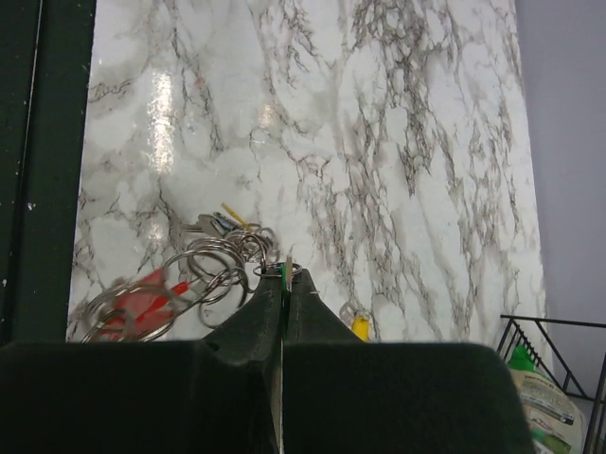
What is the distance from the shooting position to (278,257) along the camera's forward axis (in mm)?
380

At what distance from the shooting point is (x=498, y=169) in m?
0.617

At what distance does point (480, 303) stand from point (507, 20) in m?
0.552

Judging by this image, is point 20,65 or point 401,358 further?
point 20,65

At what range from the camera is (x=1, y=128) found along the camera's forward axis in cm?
27.5

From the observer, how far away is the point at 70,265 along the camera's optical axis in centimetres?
28.7

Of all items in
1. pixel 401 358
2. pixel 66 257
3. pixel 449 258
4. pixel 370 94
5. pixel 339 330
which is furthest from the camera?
pixel 449 258

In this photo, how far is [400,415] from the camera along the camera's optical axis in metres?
0.030

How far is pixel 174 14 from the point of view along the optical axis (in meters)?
0.357

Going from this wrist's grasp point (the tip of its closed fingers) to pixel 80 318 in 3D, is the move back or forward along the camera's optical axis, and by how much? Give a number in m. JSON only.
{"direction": "forward", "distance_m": 0.134}

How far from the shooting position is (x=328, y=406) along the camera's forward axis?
3.0 cm

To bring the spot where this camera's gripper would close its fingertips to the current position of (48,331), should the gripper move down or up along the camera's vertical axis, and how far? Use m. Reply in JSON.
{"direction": "down", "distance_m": 0.057}

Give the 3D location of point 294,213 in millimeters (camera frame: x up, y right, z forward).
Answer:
(17, -11, 397)

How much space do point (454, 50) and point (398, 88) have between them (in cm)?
16.8

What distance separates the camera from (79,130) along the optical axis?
302mm

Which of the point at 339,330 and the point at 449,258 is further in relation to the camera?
the point at 449,258

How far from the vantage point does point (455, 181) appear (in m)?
0.550

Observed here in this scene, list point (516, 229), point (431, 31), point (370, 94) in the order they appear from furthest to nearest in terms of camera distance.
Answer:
1. point (516, 229)
2. point (431, 31)
3. point (370, 94)

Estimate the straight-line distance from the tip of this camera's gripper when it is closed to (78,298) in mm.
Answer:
220

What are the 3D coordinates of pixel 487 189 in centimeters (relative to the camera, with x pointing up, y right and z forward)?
(6.3, 29.0, 59.0)

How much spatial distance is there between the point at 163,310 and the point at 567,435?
471 mm

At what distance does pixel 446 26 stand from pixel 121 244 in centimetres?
58.6

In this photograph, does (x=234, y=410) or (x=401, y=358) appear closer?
(x=401, y=358)

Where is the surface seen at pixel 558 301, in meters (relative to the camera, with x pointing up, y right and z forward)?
(-0.125, 0.435, 0.633)

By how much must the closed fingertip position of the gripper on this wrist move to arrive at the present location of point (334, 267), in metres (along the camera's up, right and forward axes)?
(-0.023, 0.039, 0.265)

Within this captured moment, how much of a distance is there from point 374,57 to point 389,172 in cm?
15.9

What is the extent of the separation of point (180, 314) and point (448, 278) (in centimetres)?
36.2
